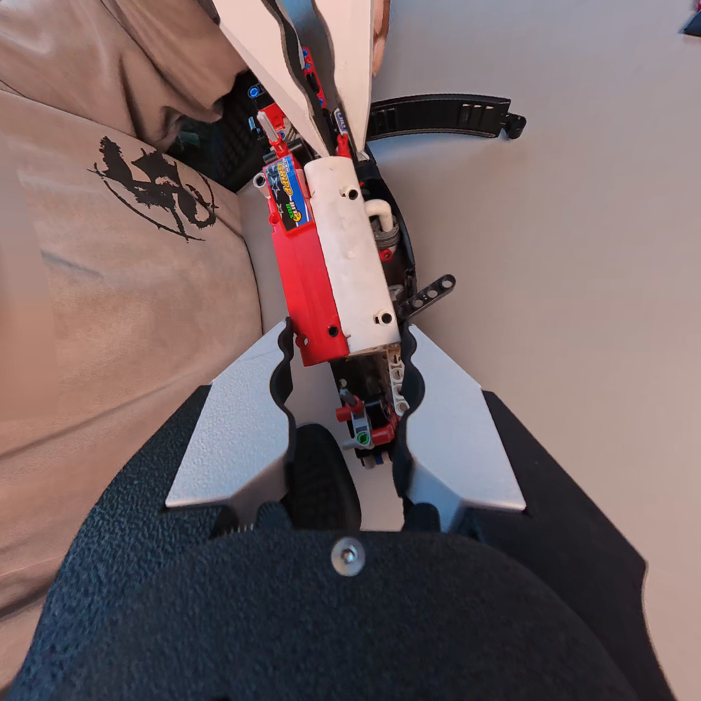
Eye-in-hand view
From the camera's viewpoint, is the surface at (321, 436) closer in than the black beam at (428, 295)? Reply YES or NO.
NO.
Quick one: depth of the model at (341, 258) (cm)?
13.6 centimetres.
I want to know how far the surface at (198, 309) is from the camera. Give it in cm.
35.9 centimetres.
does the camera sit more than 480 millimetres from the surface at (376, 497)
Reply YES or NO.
NO.
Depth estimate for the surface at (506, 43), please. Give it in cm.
16.8 centimetres.
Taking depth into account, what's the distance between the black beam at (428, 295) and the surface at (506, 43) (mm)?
160 millimetres.
